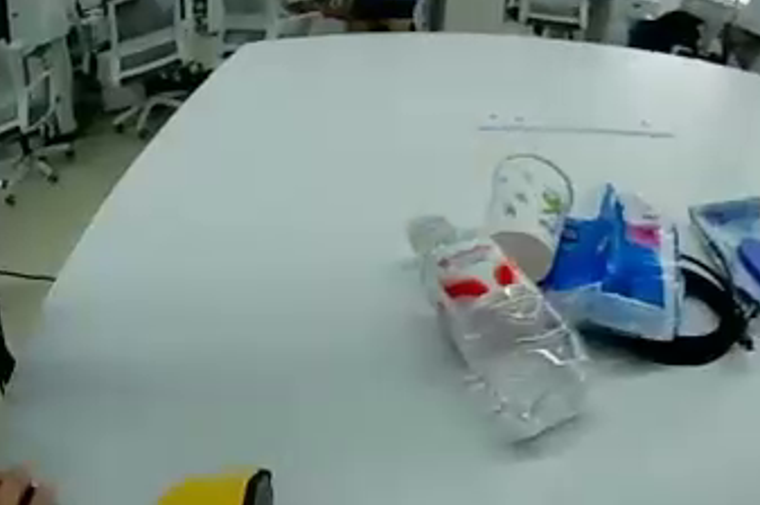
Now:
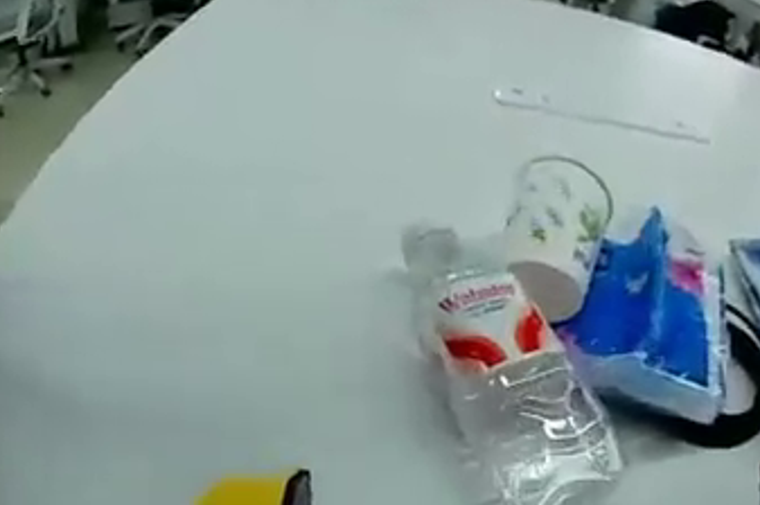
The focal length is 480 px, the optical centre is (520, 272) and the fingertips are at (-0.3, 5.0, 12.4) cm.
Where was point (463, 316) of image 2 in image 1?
[455, 269]
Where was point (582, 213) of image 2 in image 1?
[544, 193]
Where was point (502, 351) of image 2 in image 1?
[485, 286]
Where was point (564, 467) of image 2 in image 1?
[552, 382]
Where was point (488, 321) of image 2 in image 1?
[473, 269]
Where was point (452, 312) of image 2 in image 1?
[447, 268]
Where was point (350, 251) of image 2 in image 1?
[359, 248]
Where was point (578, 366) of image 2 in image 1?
[553, 305]
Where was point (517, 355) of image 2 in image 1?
[497, 287]
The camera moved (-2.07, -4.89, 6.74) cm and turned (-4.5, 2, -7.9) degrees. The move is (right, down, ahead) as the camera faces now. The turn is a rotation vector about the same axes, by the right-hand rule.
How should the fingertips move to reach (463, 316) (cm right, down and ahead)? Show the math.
Same point in image 1: (455, 269)
Lens distortion: small
Without the rotation = (455, 269) rotated by (4.5, -2, 7.9) degrees = (441, 221)
Shift in y = 221 - 316 = -95 px
Pixels from centre = 221 - 272 = -51 px
Depth = (focal length * move down - pixels from centre * move ahead) / shift = (480 * (-4.89) - (-51) * 6.74) / (-95) = (-2347.2 - (-343.74)) / (-95) = -2003.46 / (-95) = 21.1 cm
Right of the camera = (x - centre x) * depth / focal length = (463 - 520) * 21.1 / 480 = -2.5 cm
Down from the camera = (y - centre y) * depth / focal length = (316 - 272) * 21.1 / 480 = 1.9 cm
Offset = (right, down, depth) - fingertips = (-2.5, 1.9, 21.1) - (-0.3, 5.0, 12.4) = (-2.2, -3.1, 8.7) cm
Between the fingers? no
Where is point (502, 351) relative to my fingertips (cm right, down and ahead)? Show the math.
Same point in image 1: (485, 286)
Lens distortion: small
Without the rotation = (485, 286) rotated by (4.5, -2, 7.9) degrees = (469, 242)
Shift in y = 242 - 351 = -109 px
Pixels from centre = 242 - 272 = -30 px
Depth = (focal length * move down - pixels from centre * move ahead) / shift = (480 * (-4.89) - (-30) * 6.74) / (-109) = (-2347.2 - (-202.2)) / (-109) = -2145 / (-109) = 19.7 cm
Right of the camera = (x - centre x) * depth / focal length = (502 - 520) * 19.7 / 480 = -0.7 cm
Down from the camera = (y - centre y) * depth / focal length = (351 - 272) * 19.7 / 480 = 3.2 cm
Offset = (right, down, depth) - fingertips = (-0.7, 3.2, 19.7) - (-0.3, 5.0, 12.4) = (-0.4, -1.8, 7.3) cm
Between the fingers? no
